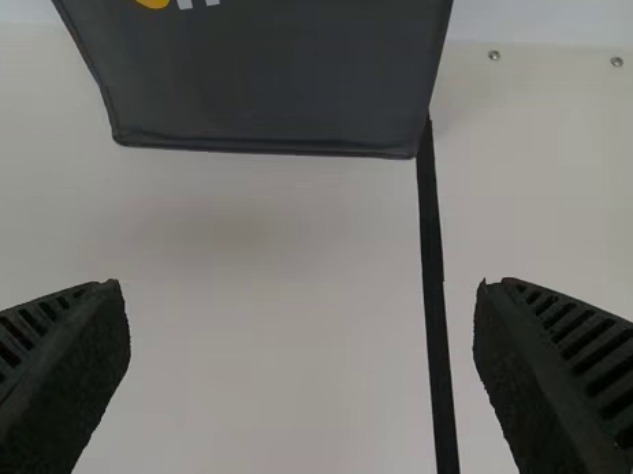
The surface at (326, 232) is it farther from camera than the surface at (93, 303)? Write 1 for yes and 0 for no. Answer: 1
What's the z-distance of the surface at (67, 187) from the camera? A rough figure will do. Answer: It's about 51 centimetres away.
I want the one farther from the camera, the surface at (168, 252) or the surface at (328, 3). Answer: The surface at (168, 252) sits farther back.
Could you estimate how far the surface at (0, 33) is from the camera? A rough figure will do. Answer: Approximately 60 centimetres.
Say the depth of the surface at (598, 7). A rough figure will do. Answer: Estimated at 56 centimetres.
